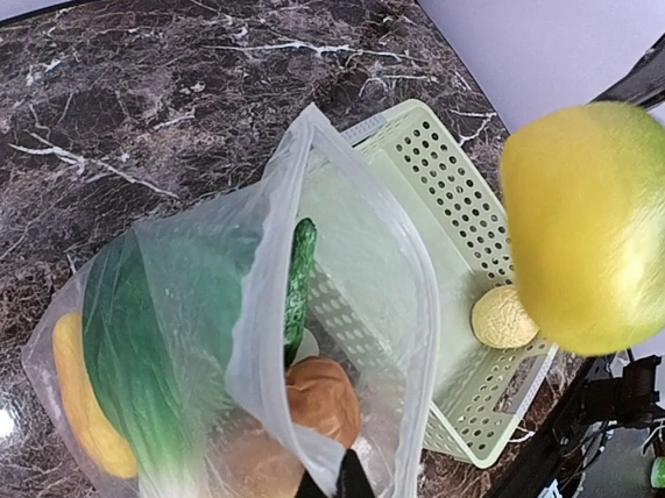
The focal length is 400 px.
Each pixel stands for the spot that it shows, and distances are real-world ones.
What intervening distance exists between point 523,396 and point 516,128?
501 mm

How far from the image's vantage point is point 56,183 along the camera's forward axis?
0.916 ft

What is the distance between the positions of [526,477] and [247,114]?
53.2cm

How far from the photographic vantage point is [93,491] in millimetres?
223

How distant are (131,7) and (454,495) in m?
0.644

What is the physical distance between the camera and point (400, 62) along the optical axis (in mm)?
521

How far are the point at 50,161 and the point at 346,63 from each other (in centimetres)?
36.0

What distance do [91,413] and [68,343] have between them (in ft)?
0.145

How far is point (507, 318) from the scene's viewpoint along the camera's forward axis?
1.232 feet

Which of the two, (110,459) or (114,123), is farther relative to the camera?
(114,123)

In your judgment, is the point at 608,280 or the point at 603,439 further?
the point at 603,439

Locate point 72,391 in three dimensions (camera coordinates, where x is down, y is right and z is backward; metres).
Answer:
(0.085, -0.155, -0.194)

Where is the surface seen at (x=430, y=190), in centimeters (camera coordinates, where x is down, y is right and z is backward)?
(-6.5, 10.8, -43.1)

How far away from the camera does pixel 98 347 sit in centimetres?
18.3

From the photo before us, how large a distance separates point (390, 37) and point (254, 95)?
268 mm

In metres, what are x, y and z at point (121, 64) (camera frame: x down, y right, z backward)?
(-0.187, -0.212, -0.336)

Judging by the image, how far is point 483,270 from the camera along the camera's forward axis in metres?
0.435

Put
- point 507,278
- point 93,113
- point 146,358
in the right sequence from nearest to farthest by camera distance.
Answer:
1. point 146,358
2. point 93,113
3. point 507,278

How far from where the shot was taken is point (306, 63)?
1.446 feet

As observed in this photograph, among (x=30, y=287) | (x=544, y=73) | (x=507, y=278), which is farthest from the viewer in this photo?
(x=544, y=73)

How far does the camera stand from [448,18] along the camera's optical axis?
650 mm

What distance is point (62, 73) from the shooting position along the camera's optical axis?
0.998ft

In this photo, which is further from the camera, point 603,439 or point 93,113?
point 603,439
